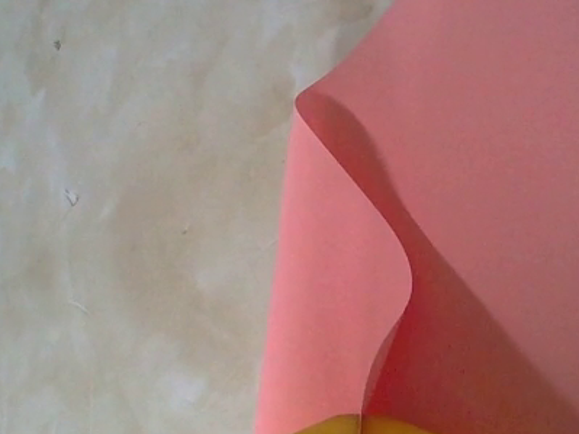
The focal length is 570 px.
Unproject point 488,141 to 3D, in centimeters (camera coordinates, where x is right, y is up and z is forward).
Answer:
(3.4, 1.3, 9.4)

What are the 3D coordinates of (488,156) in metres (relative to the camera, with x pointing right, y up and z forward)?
(0.034, 0.010, 0.093)

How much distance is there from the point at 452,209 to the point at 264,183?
45 millimetres

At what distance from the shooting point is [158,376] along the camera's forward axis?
0.430 ft

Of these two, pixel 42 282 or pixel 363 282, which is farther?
pixel 42 282

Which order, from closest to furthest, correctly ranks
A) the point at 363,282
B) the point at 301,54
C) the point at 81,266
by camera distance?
the point at 363,282
the point at 301,54
the point at 81,266

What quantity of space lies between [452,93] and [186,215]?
2.69 inches

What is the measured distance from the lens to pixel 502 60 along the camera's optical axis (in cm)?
9.6

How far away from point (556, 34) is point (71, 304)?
0.132 meters

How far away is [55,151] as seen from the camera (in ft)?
0.585

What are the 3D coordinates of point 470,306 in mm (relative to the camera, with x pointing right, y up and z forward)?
(29, -15, 90)

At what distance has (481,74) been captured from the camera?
0.322ft

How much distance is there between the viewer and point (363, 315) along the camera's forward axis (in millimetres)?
100

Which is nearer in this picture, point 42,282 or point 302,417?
point 302,417

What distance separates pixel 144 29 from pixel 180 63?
0.022m

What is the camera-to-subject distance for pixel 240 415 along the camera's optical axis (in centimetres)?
11.5

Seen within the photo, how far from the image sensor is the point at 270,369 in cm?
11.2

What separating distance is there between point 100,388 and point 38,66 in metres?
0.112

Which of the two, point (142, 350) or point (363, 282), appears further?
point (142, 350)

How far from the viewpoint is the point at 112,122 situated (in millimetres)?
165

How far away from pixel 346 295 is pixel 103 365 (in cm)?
7.1

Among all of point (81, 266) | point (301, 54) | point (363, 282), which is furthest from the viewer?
point (81, 266)

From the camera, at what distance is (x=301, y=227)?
114 mm
